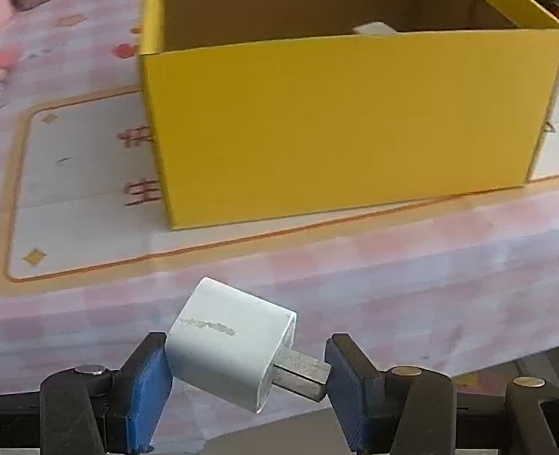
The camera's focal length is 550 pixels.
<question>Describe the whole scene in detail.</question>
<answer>A gripper with blue and black fingers is at the bottom of the view, with a white block-shaped object with a metal connector, resembling a USB charger or adapter, between its fingers. Behind it, an open yellow box sits on a pastel checked cloth printed with a pale panel with an orange border. A small pale object is partly visible inside the box, and something pink shows at the left edge.</answer>
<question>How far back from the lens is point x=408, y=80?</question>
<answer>Approx. 27.6 cm</answer>
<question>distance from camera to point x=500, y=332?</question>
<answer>Approx. 39.4 cm</answer>
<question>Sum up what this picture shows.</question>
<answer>A gripper's blue fingers are around a small white object with a metal connector, in front of an open yellow box on a patterned cloth.</answer>
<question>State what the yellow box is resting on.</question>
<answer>A pastel checked cloth</answer>
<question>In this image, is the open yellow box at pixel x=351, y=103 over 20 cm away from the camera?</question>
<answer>Yes</answer>
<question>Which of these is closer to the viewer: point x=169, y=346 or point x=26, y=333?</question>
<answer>Point x=169, y=346</answer>
